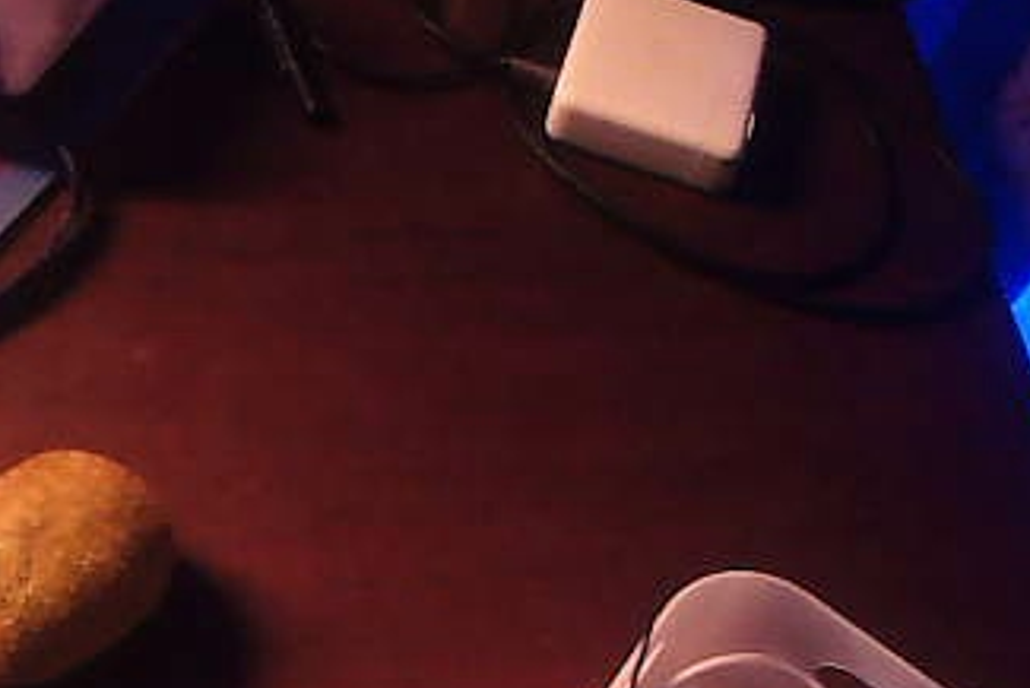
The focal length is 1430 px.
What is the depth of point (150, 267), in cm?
51.8
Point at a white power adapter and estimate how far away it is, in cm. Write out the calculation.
Pixel: (660, 74)
Edge pixels: (569, 53), (753, 114)
Span in pixels = sqrt((753 - 569)**2 + (114 - 53)**2) = 194 px
True span ~ 7.8 cm
Distance = focal length * true span / span in pixels = 1430 * 7.8 / 194 = 57.5 cm
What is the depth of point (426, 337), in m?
0.525
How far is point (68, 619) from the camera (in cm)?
40.0
